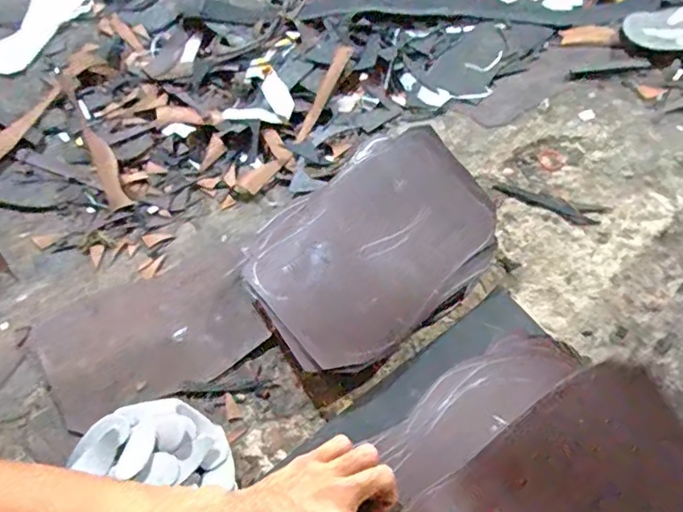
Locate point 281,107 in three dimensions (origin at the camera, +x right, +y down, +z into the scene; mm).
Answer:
(-84, -210, 758)

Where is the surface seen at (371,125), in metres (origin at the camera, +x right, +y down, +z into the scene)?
(0.040, -0.178, 0.733)

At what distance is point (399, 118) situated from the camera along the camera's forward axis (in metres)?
0.73

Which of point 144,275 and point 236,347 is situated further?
point 144,275

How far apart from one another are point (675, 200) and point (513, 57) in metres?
0.28

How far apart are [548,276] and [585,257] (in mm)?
51

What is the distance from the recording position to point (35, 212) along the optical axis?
73.6 centimetres

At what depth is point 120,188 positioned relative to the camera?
2.424 feet

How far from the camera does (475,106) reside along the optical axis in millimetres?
716

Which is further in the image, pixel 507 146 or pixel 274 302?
pixel 507 146

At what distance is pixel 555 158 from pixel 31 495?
0.64 meters

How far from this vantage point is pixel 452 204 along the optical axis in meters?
0.59

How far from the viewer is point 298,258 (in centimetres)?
56.8

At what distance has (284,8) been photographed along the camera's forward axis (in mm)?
809

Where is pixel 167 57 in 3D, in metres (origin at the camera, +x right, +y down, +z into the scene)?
(-0.264, -0.301, 0.814)

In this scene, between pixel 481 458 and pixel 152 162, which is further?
pixel 152 162

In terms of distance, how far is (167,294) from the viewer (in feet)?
2.04

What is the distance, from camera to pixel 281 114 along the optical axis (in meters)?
0.75

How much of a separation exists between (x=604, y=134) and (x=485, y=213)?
0.23 meters

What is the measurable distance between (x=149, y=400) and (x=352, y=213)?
290mm

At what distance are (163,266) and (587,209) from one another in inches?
20.39

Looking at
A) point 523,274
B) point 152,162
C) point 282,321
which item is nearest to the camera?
point 282,321

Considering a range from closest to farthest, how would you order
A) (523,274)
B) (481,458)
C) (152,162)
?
(481,458), (523,274), (152,162)
